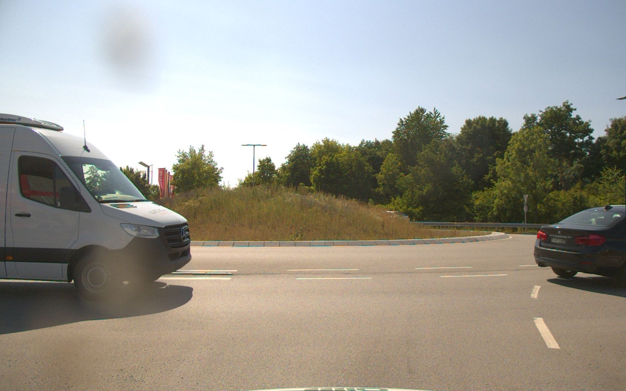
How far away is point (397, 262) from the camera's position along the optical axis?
42.2 feet

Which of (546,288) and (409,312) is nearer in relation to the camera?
(409,312)

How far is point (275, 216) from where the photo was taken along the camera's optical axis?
987 inches

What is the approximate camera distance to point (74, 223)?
7.76 metres

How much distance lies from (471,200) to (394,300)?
44.8m

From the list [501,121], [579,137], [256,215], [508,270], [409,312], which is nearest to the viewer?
[409,312]

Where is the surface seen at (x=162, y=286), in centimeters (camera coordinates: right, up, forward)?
(-264, -153, 893)

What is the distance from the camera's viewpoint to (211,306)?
7.49 meters

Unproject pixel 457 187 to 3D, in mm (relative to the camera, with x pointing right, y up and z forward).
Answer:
(14647, 439, 55448)

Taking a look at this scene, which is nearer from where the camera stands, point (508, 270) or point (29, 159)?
point (29, 159)

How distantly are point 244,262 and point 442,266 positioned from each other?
4700 millimetres

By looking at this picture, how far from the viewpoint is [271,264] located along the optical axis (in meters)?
12.4

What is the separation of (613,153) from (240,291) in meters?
57.8

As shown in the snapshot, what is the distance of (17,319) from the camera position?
21.5 feet

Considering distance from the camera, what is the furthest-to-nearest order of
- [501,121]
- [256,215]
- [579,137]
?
[501,121], [579,137], [256,215]

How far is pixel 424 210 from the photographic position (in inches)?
2071

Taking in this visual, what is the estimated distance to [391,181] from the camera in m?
67.1

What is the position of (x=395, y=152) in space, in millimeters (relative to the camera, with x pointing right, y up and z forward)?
(10869, 5393, 73961)

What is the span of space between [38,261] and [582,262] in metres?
8.91

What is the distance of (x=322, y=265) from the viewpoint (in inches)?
483

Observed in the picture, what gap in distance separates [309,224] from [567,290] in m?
15.5

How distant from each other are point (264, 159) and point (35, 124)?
70849mm

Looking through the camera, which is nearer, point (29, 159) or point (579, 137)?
point (29, 159)
